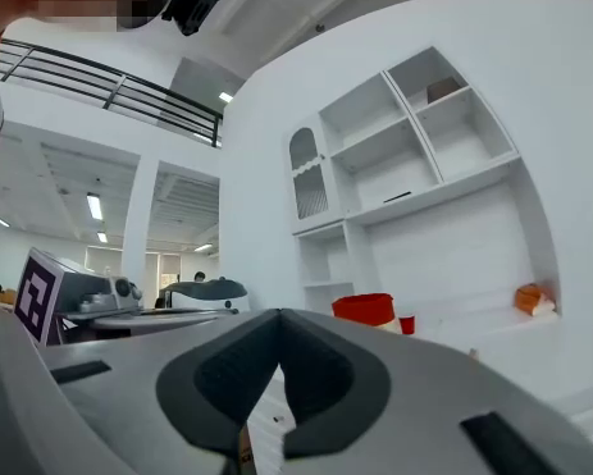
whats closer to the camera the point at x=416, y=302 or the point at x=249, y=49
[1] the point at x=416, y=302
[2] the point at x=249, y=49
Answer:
1
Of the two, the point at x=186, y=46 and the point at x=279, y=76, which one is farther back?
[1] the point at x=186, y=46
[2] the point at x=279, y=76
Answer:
1
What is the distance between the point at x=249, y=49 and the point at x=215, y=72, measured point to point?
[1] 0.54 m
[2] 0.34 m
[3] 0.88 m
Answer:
3
